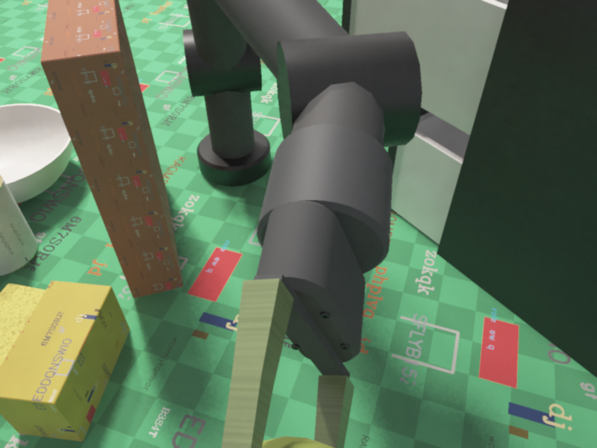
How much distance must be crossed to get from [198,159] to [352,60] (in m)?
0.412

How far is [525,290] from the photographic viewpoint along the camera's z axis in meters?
0.513

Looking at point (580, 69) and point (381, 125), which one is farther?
point (580, 69)

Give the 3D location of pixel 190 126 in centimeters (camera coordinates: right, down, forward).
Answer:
(-17.3, -15.6, 80.0)

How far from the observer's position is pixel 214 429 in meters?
0.453

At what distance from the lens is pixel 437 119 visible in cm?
59.6

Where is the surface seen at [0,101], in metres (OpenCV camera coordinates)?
(-0.512, -0.210, 0.856)

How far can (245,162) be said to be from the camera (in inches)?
26.63

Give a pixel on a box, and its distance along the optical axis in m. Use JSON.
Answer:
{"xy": [63, 361], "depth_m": 0.420}

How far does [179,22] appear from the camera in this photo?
3.557ft

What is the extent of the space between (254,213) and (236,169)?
65mm

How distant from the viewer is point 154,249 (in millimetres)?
517

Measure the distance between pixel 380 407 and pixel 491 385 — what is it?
0.112 m

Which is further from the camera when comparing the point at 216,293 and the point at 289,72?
the point at 216,293

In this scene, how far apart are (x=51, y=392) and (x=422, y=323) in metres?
0.358

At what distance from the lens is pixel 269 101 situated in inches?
33.54

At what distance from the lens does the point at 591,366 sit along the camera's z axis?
48.7 cm

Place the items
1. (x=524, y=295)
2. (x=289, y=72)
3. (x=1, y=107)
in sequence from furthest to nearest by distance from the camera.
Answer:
(x=1, y=107) → (x=524, y=295) → (x=289, y=72)
